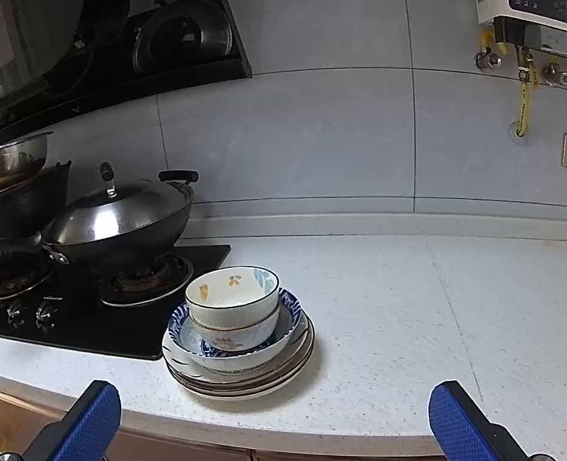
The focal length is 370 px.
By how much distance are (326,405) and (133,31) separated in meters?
0.786

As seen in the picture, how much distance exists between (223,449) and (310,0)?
2.641 feet

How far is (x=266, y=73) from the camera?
72.7 centimetres

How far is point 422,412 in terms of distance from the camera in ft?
1.126

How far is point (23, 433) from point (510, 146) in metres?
1.189

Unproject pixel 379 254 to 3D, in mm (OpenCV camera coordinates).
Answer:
(192, 45, 713)

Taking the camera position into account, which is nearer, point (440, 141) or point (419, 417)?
point (419, 417)

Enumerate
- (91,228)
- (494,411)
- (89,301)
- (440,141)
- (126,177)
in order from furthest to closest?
(126,177), (440,141), (89,301), (91,228), (494,411)

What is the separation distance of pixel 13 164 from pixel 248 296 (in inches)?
22.70

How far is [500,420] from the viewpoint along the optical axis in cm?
31.1

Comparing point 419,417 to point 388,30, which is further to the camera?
point 388,30

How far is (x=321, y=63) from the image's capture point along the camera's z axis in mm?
704

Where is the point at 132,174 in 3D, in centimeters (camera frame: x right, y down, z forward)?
(-37.2, -14.8, 85.5)

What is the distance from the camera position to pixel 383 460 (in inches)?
13.44

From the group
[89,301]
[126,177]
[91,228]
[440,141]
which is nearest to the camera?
[91,228]

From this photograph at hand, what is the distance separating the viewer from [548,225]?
0.724 m

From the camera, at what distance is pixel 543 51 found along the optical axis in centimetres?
48.8

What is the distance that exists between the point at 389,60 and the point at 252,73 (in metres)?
0.285

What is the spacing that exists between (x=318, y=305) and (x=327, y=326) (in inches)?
2.32

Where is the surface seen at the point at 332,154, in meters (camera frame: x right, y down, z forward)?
(0.105, -0.164, 0.775)

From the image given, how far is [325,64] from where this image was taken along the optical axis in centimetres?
70.4

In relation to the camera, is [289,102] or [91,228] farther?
[289,102]

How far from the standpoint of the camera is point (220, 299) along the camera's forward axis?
46.0 centimetres
